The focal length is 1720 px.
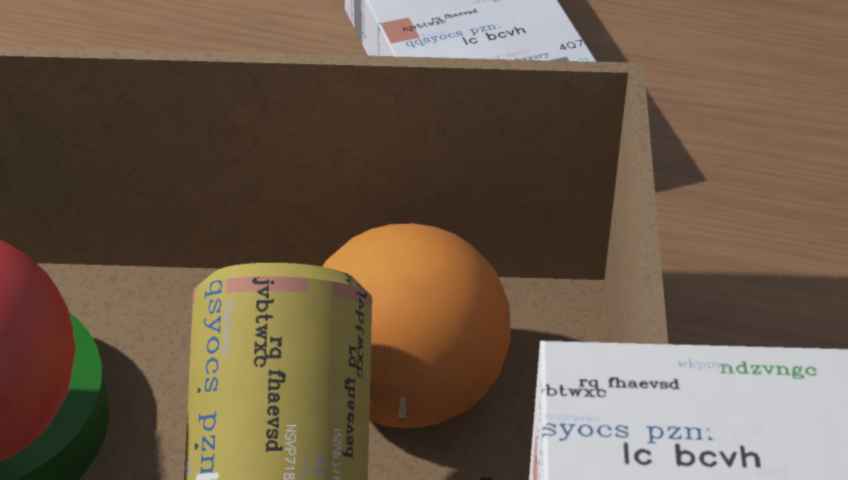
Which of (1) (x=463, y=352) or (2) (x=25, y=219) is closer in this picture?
(1) (x=463, y=352)

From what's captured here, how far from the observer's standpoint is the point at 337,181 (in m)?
0.723

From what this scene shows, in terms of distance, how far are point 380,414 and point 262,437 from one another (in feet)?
0.363

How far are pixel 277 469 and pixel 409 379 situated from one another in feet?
0.335

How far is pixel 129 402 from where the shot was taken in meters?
0.707

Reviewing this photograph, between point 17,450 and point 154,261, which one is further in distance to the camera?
point 154,261

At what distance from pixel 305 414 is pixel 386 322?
86mm

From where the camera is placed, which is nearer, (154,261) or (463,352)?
(463,352)

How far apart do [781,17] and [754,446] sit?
61.7 cm

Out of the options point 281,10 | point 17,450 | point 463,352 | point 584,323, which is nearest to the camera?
point 17,450

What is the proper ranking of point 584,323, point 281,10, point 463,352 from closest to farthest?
point 463,352, point 584,323, point 281,10

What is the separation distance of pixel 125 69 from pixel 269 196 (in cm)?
8.6

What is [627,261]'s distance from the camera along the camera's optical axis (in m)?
0.657

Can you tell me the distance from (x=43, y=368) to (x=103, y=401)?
0.136 metres

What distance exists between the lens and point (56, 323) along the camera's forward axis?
56.3cm

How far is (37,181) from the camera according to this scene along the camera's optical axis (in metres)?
0.729

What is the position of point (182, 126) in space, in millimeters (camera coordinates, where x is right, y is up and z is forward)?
(-99, 46, 704)

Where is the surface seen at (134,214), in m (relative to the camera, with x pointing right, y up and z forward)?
(-0.124, 0.011, 0.740)

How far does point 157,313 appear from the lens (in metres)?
0.743

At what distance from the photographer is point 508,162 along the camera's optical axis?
0.712m

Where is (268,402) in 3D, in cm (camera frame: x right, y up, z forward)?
(-5.1, -5.3, 56.4)

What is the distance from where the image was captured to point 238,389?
0.567 m

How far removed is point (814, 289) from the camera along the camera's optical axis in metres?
0.760
